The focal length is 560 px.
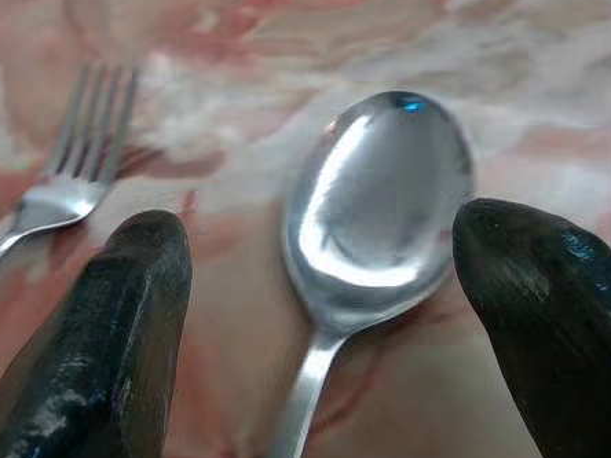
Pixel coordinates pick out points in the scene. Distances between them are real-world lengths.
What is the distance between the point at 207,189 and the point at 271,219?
21mm

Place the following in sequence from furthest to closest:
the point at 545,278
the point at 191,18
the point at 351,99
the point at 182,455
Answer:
the point at 191,18 > the point at 351,99 > the point at 182,455 > the point at 545,278

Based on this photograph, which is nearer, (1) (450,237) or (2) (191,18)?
(1) (450,237)

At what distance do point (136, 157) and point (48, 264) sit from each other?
0.127ft

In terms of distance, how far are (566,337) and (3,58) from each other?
0.659 feet

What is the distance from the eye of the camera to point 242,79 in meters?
0.17

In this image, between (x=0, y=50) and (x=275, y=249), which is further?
(x=0, y=50)

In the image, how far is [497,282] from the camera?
90 mm

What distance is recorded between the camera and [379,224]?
0.12 metres

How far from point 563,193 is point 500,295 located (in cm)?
5.9

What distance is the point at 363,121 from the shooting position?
12.9 cm

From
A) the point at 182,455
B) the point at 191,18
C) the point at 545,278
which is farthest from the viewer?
the point at 191,18

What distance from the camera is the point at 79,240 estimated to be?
0.14 meters

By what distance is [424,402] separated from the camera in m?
0.11

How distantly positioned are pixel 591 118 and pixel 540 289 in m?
0.09

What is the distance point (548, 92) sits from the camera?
15.6 centimetres

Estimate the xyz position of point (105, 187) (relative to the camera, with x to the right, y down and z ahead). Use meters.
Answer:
(-0.055, -0.011, 0.149)

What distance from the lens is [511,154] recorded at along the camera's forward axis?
0.14 meters

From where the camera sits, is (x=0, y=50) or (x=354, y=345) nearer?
(x=354, y=345)

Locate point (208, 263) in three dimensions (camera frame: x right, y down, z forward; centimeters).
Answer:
(-2.3, 0.8, 13.2)

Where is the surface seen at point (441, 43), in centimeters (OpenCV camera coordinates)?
(4.2, -5.8, 17.3)

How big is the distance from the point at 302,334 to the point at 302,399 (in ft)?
0.05

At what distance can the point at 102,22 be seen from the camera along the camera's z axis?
0.20 m
